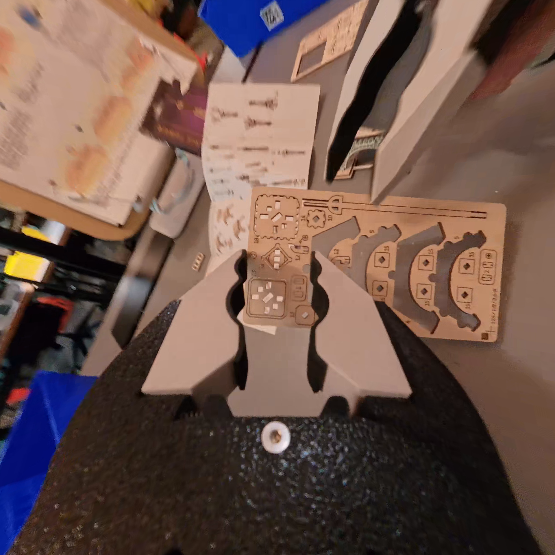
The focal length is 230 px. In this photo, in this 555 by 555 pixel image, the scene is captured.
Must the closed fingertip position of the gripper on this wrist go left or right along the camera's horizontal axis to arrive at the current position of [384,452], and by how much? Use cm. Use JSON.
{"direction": "right", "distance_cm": 2.2}

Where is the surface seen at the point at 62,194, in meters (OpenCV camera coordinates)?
(-0.308, -0.119, 0.333)

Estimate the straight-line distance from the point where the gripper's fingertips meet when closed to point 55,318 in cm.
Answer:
262.1

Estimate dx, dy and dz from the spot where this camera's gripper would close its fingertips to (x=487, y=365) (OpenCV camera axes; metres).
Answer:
(0.144, 0.075, 0.006)

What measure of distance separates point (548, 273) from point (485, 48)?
0.482 feet

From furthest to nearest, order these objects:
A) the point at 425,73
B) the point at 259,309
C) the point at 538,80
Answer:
the point at 538,80 > the point at 259,309 > the point at 425,73

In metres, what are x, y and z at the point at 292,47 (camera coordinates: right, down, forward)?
(0.027, -0.419, 0.424)

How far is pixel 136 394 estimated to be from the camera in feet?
0.203

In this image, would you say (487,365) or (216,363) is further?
(487,365)

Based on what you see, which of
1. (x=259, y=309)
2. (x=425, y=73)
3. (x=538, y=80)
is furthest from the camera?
(x=538, y=80)

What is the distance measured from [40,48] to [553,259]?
0.604 meters

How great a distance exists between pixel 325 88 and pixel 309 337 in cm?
35.3

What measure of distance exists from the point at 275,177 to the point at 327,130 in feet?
0.309

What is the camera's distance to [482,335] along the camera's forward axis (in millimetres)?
151

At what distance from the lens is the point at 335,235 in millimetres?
152

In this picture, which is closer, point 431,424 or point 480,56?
point 431,424

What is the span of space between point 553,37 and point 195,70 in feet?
1.422

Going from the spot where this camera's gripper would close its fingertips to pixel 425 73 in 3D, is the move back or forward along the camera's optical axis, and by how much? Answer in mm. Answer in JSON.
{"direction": "back", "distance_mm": 49}

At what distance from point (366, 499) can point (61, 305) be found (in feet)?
10.370

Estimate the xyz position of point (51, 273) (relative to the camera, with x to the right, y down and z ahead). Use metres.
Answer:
(-1.225, -0.020, 1.265)

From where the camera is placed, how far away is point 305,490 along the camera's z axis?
4.3 centimetres

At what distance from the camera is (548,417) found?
13.8cm

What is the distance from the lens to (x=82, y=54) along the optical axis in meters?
0.329

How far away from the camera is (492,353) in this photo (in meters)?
0.160

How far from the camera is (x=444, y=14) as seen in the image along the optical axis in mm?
99

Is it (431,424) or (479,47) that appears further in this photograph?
(479,47)

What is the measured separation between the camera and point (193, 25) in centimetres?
310.0
